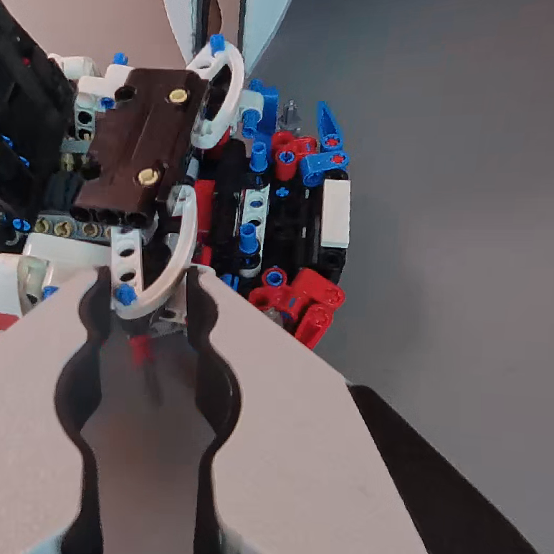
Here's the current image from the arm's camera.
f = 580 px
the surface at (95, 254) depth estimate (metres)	0.158
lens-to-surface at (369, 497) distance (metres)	0.078
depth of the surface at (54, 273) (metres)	0.152
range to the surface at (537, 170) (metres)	0.235
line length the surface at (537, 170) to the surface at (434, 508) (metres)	0.183
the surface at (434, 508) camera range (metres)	0.078
